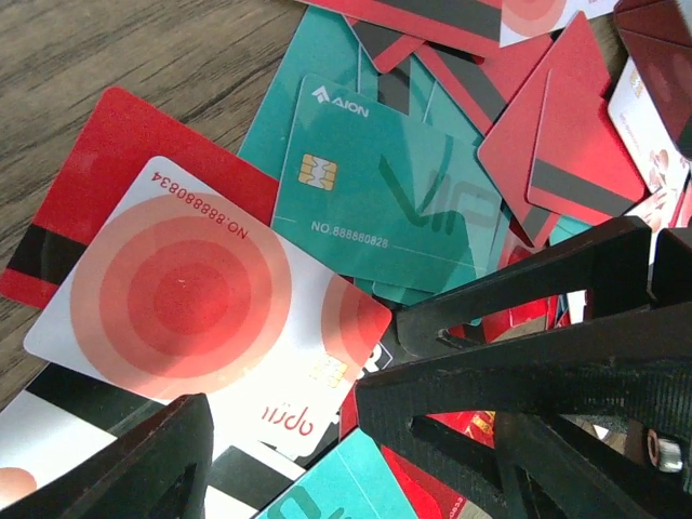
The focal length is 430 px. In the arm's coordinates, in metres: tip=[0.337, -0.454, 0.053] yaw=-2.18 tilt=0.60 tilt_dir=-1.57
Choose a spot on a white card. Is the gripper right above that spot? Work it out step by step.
White card: pixel (186, 297)
Spot straight below the gripper: (292, 368)
Gap right in the picture ≈ -0.029 m
Gap up in the picture ≈ 0.025 m
Picture right, in the arm's axes = (cos(yaw), sin(yaw)) = (cos(-2.18), sin(-2.18)) = (-0.572, -0.820)
Picture up, in the arm's axes = (-sin(yaw), cos(yaw)) = (0.820, -0.572)
Move = gap right × picture right + gap up × picture up = -0.029 × (-0.572, -0.820) + 0.025 × (0.820, -0.572) = (0.037, 0.009) m
Goal = tip + move = (0.337, -0.454) + (0.037, 0.009) = (0.374, -0.445) m
Distance to move = √(0.037² + 0.009²) = 0.038 m
Lined up (within 0.02 m)? 0.038 ≥ 0.02, so no
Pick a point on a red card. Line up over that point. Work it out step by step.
Red card: pixel (125, 132)
Spot straight below the gripper: (292, 368)
Gap right in the picture ≈ -0.041 m
Gap up in the picture ≈ 0.065 m
Picture right, in the arm's axes = (cos(yaw), sin(yaw)) = (cos(-2.18), sin(-2.18)) = (-0.572, -0.820)
Picture up, in the arm's axes = (-sin(yaw), cos(yaw)) = (0.820, -0.572)
Move = gap right × picture right + gap up × picture up = -0.041 × (-0.572, -0.820) + 0.065 × (0.820, -0.572) = (0.077, -0.004) m
Goal = tip + move = (0.337, -0.454) + (0.077, -0.004) = (0.414, -0.458) m
Distance to move = √(0.077² + (-0.004)²) = 0.077 m
Lined up to begin with (within 0.02 m)? 0.077 ≥ 0.02, so no
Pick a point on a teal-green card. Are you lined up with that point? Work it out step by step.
Teal-green card: pixel (387, 199)
Spot straight below the gripper: (292, 368)
Gap right in the picture ≈ 0.033 m
Gap up in the picture ≈ 0.051 m
Picture right, in the arm's axes = (cos(yaw), sin(yaw)) = (cos(-2.18), sin(-2.18)) = (-0.572, -0.820)
Picture up, in the arm's axes = (-sin(yaw), cos(yaw)) = (0.820, -0.572)
Move = gap right × picture right + gap up × picture up = 0.033 × (-0.572, -0.820) + 0.051 × (0.820, -0.572) = (0.023, -0.056) m
Goal = tip + move = (0.337, -0.454) + (0.023, -0.056) = (0.360, -0.510) m
Distance to move = √(0.023² + (-0.056)²) = 0.061 m
Lined up (within 0.02 m)? 0.061 ≥ 0.02, so no
